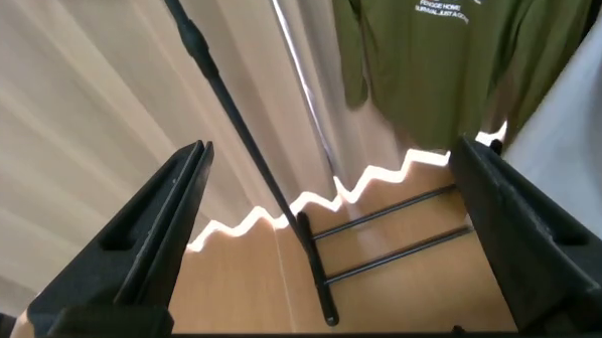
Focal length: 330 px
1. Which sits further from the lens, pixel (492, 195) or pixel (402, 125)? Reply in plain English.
In terms of distance to the camera, between pixel (402, 125) and pixel (492, 195) the larger belongs to pixel (402, 125).
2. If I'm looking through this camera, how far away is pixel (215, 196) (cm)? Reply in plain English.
From where the picture was taken, pixel (215, 196) is about 111.4cm away.
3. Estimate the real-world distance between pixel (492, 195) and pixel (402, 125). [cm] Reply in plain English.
The direct distance between pixel (492, 195) and pixel (402, 125) works out to 69.2cm.
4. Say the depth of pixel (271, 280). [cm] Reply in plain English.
The z-distance from the camera to pixel (271, 280) is 112.1cm.
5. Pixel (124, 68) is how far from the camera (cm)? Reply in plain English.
Pixel (124, 68) sits 72.1cm from the camera.
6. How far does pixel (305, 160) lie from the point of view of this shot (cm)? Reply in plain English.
Pixel (305, 160) appears at a camera distance of 110.1cm.
